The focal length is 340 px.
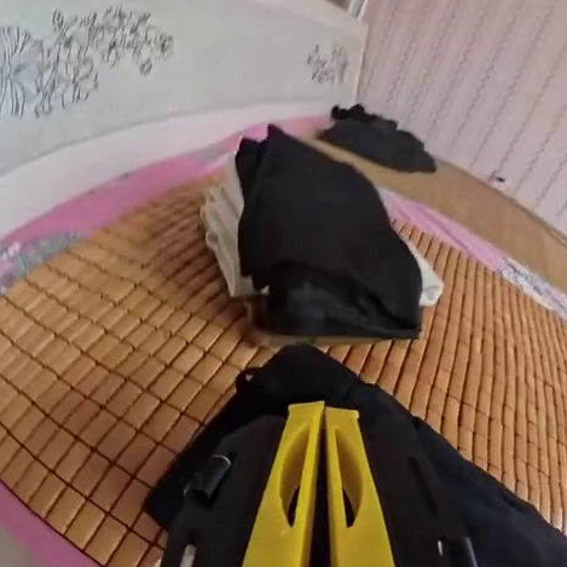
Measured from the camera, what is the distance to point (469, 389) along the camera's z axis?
1.453 feet

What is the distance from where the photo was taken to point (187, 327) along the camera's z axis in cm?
43.1

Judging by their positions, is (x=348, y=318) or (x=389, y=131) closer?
(x=348, y=318)

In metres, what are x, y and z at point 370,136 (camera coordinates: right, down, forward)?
(0.325, -0.614, 1.338)

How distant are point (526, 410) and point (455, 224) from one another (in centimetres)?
68.3

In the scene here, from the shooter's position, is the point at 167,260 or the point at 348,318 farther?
the point at 167,260

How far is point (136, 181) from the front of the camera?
2.466ft

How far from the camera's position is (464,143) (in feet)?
5.57

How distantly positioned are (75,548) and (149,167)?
81.1 centimetres

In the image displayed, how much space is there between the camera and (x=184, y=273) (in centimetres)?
51.5

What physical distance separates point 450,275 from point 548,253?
0.83m

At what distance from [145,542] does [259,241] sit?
322mm

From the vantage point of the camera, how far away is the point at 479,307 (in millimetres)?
637

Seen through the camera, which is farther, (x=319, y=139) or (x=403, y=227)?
(x=319, y=139)

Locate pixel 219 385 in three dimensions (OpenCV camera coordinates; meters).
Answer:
(-0.074, 0.111, 0.370)

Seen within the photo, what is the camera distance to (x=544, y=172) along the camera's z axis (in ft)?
5.01

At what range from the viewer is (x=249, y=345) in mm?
424

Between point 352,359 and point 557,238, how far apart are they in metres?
1.65

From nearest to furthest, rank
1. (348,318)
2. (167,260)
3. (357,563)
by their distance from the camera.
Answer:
(357,563), (348,318), (167,260)

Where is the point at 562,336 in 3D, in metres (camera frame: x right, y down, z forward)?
(0.692, 0.077, 0.671)

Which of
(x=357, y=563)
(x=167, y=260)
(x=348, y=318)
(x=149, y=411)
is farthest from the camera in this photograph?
(x=167, y=260)

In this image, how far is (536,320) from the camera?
68.2cm

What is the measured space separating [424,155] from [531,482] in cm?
149.7
